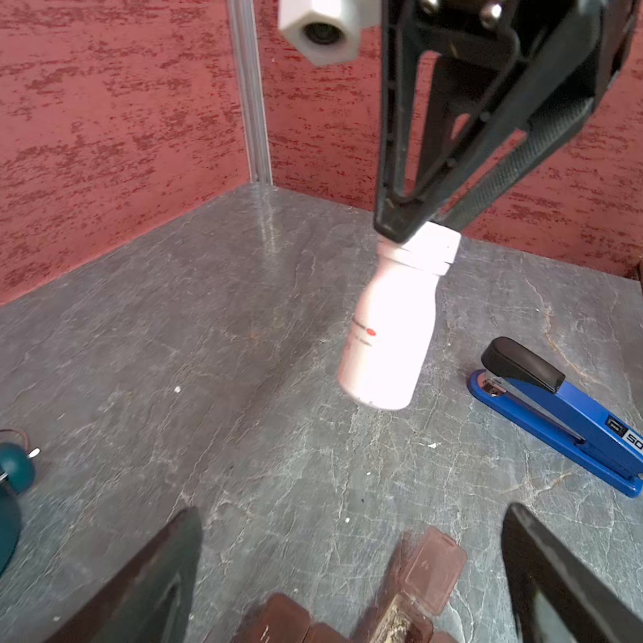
To look directly at the blue stapler, should a person sharing the camera's viewpoint turn left or right?
Answer:
right
If the image were flipped left-to-right, on which side of the blue stapler would the white bottle at pixel (395, 313) be, right or left?
Answer:
right
If the blue stapler and the white bottle at pixel (395, 313) were lined up directly in front of the lens without changing how far each is from it, which would be at least partly hidden, the white bottle at pixel (395, 313) or the blue stapler?
Answer:
the blue stapler
Cutting a taut straight cable from the camera to each object, which object, the blue stapler or the white bottle at pixel (395, 313), gets the shorter cable?
Answer:
the white bottle
